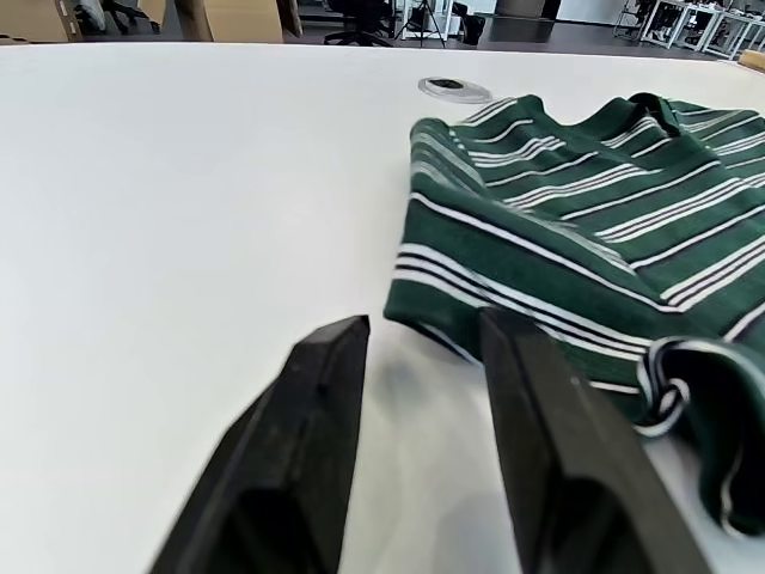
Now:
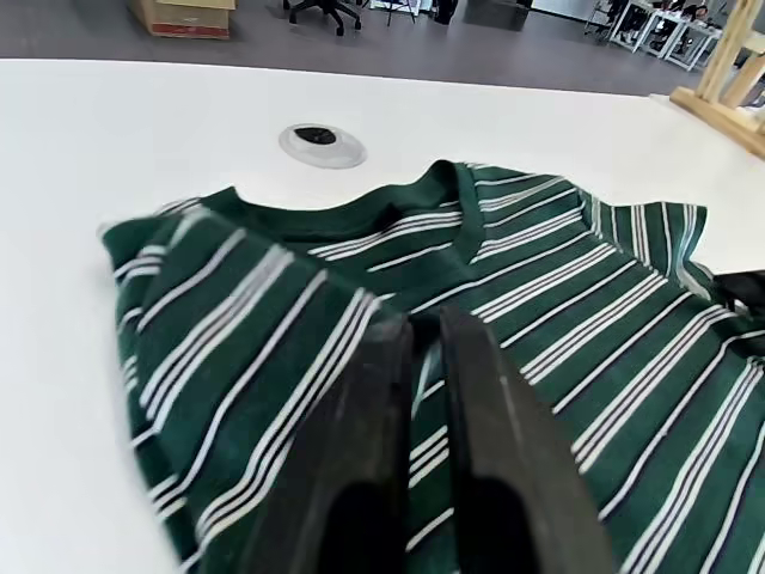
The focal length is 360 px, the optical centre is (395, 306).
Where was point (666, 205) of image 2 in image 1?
out of view
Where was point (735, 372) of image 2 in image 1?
out of view
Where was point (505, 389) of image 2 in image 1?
on the gripper
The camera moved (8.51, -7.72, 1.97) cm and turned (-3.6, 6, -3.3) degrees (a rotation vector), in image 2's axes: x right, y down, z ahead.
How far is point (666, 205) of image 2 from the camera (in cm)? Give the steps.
Match in image 1: out of view, so can't triangulate
Depth by eye ≈ 28.9 cm
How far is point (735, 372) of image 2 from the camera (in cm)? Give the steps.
Match in image 1: out of view, so can't triangulate
Depth by eye ≈ 20.8 cm
